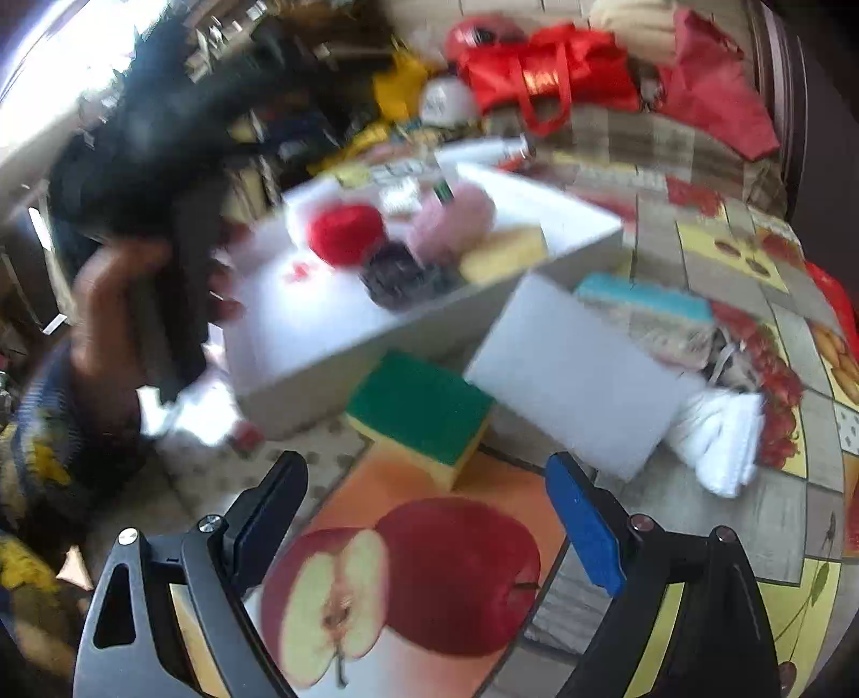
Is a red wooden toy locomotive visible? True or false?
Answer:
false
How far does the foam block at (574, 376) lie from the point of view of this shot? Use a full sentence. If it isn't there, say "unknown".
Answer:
The foam block at (574, 376) lies at roughly 11.8 cm from the camera.
